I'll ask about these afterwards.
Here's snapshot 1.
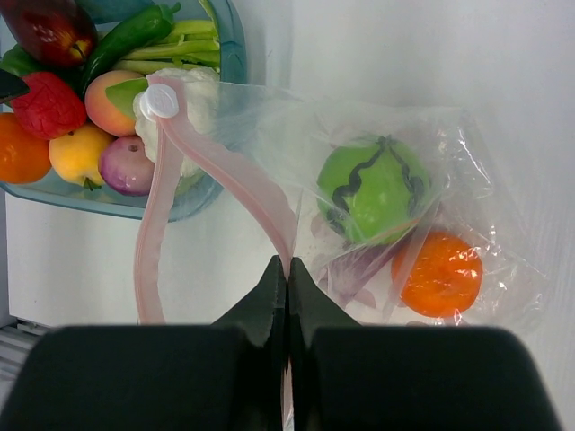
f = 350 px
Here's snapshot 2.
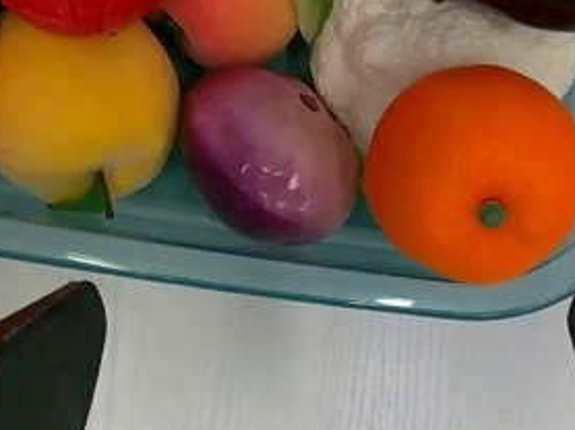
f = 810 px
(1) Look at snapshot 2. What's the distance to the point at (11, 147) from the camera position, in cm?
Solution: 29.3 cm
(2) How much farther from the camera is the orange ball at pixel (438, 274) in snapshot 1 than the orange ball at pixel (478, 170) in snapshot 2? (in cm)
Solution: 4.4 cm
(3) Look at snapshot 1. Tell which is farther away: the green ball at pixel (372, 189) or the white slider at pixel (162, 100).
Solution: the green ball
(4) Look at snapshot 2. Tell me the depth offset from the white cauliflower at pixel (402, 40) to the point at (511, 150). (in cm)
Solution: -5.0 cm
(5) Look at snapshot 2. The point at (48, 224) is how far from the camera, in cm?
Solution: 28.4 cm
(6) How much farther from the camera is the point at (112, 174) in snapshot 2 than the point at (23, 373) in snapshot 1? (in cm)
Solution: 28.0 cm
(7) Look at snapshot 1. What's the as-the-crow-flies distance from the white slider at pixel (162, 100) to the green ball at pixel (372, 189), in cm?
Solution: 16.3 cm
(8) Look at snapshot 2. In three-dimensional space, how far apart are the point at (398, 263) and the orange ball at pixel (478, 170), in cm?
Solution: 7.2 cm
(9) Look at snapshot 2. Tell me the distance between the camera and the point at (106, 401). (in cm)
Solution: 35.6 cm
